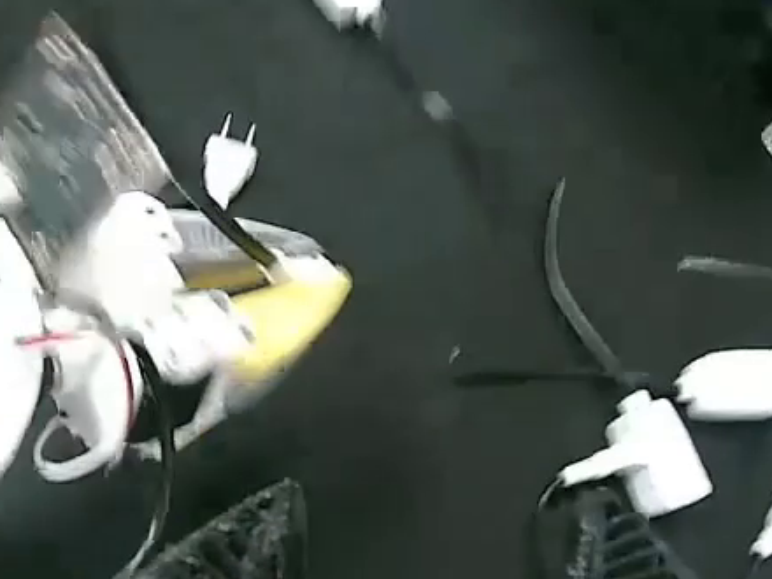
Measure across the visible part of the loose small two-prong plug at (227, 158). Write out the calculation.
Physical size ≈ 2.9 cm
Edges: (205, 142), (252, 176)
Apparent size = √((252 − 205)² + (176 − 142)²) = 58 px
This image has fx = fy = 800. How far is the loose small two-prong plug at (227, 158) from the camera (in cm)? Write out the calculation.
Depth = focal length × physical size ÷ apparent size = 800 × 2.9 ÷ 58 = 40.0 cm
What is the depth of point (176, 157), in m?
0.40
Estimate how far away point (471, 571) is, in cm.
36.9
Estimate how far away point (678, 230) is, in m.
0.45
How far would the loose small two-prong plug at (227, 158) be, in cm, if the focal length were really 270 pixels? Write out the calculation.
Depth = focal length × physical size ÷ apparent size = 270 × 2.9 ÷ 58 = 13.5 cm
